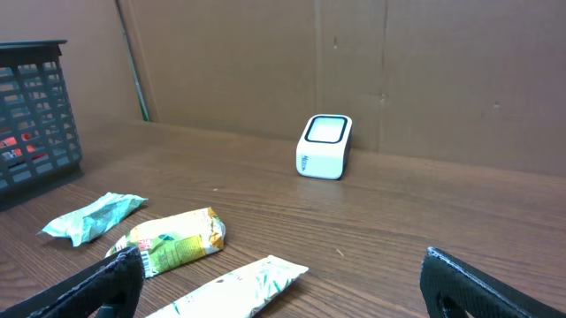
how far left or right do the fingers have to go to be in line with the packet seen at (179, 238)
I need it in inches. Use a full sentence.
The lateral move that lines the hand up with the packet seen at (179, 238) is 4.9 inches to the left.
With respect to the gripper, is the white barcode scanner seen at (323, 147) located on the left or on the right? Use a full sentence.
The white barcode scanner seen at (323, 147) is positioned to the gripper's right.
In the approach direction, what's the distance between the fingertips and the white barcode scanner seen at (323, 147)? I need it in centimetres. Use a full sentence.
The axial distance from the jaws to the white barcode scanner seen at (323, 147) is 41.2 centimetres.
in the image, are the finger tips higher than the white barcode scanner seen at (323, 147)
No.
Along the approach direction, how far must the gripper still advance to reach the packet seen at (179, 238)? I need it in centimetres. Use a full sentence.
In the gripper's forward direction, the gap from the tips to the packet seen at (179, 238) measures 20.3 centimetres.
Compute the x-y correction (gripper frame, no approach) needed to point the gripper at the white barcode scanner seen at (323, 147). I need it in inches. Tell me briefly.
It's 2.9 inches to the right and 5.0 inches down.
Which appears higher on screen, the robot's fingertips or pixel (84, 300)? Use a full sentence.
The robot's fingertips are higher in the 2D image.
